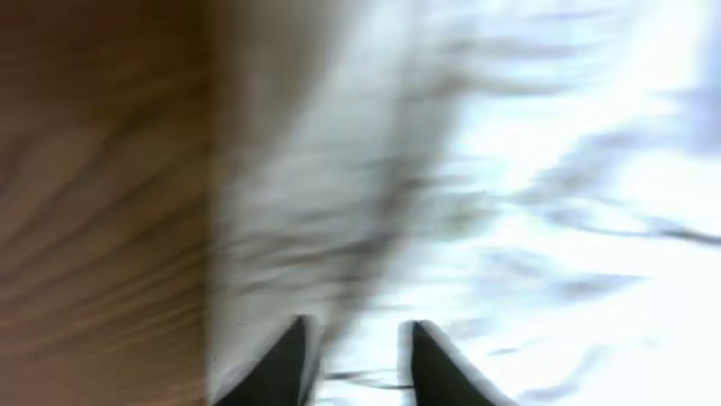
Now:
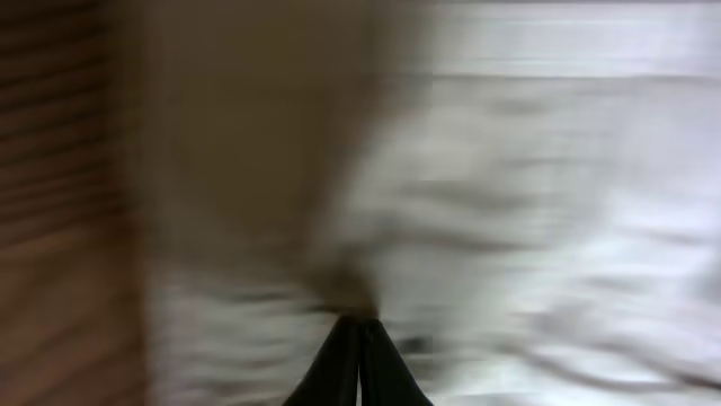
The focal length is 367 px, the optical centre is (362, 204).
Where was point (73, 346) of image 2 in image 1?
[129, 210]
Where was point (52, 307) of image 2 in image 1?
[112, 168]
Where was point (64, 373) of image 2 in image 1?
[120, 238]
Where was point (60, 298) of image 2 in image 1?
[120, 159]
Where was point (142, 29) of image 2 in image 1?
out of view
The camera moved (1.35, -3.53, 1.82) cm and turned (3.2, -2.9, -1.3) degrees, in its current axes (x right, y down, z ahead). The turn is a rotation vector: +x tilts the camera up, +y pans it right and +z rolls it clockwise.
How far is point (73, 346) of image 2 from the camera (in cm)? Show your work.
In image 1: (129, 210)
Lens distortion: small
Without the rotation = (129, 210) rotated by (-3.2, 2.9, 1.3) degrees = (154, 225)
Parallax in y = 225 - 346 = -121 px
Pixels from centre = 225 - 204 = 21 px
Depth = (focal length * move down - pixels from centre * move ahead) / parallax = (367 * (-3.53) - 21 * 1.82) / (-121) = (-1295.51 - 38.22) / (-121) = -1333.73 / (-121) = 11.0 cm
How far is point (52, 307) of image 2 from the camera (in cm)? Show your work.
In image 1: (112, 168)
Lens distortion: small
Without the rotation = (112, 168) rotated by (-3.2, 2.9, 1.3) degrees = (140, 184)
Parallax in y = 184 - 307 = -123 px
Pixels from centre = 184 - 204 = -20 px
Depth = (focal length * move down - pixels from centre * move ahead) / parallax = (367 * (-3.53) - (-20) * 1.82) / (-123) = (-1295.51 - (-36.4)) / (-123) = -1259.11 / (-123) = 10.2 cm
